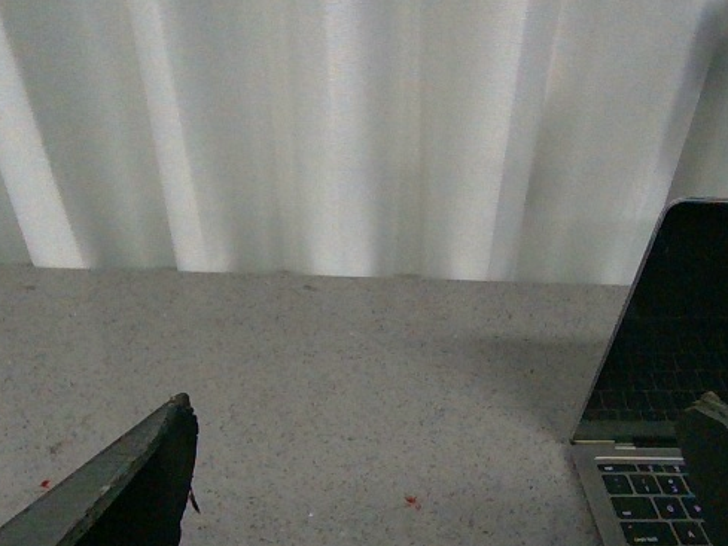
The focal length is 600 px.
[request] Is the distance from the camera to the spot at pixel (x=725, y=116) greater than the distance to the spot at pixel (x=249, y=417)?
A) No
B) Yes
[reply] B) Yes
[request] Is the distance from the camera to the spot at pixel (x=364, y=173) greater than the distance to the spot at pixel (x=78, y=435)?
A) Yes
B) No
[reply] A) Yes
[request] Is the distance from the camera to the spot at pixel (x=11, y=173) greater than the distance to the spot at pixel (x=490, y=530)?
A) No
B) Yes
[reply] B) Yes
